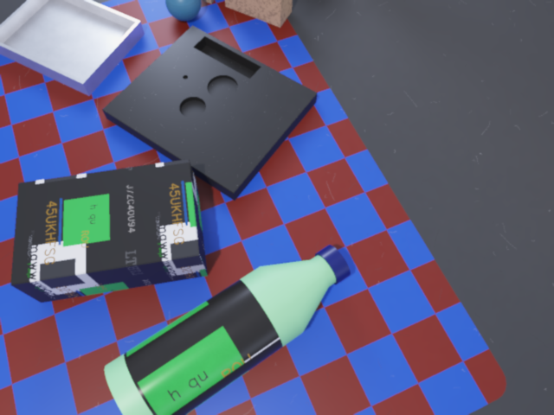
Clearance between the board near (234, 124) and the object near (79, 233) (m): 0.009 m
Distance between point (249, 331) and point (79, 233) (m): 0.155 m
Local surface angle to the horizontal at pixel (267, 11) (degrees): 90 deg
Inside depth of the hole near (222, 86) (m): 0.004 m
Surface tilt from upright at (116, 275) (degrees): 0 deg
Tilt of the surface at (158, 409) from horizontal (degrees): 42 deg
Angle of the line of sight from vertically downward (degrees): 26 deg
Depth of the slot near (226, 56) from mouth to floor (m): 0.014 m
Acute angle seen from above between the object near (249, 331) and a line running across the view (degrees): 34 deg
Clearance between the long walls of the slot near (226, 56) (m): 0.020 m
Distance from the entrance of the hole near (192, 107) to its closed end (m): 0.006 m
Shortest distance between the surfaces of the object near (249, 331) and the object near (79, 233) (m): 0.028 m
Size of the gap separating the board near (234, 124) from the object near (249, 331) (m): 0.082 m
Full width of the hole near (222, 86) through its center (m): 0.031 m
